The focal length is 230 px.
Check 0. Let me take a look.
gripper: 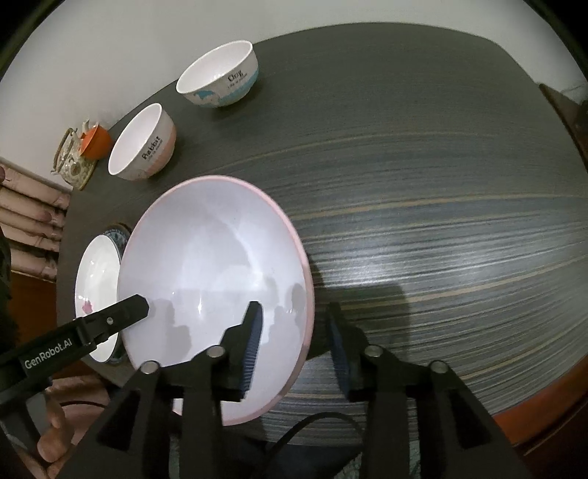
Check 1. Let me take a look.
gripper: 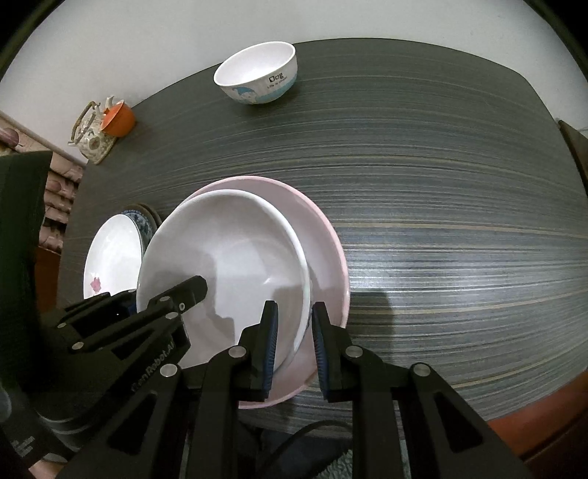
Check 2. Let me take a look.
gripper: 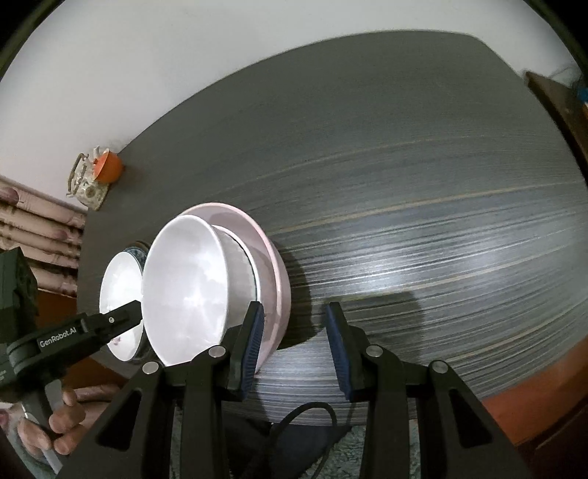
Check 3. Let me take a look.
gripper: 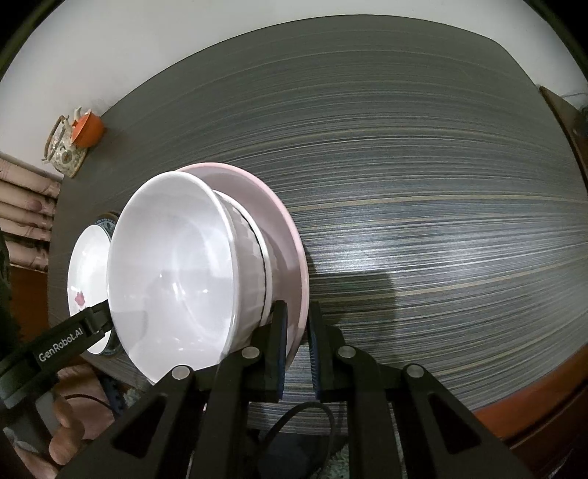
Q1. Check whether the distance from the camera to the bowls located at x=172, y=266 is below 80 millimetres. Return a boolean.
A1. False

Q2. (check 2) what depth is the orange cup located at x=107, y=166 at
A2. About 363 millimetres.

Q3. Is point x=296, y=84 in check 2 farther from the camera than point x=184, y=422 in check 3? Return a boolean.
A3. True

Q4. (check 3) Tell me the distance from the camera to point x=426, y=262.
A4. About 151 millimetres.

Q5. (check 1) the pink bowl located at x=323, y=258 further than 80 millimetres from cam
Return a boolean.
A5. True

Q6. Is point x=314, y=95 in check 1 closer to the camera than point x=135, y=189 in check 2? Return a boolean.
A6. True

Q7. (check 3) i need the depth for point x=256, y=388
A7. About 67 millimetres.

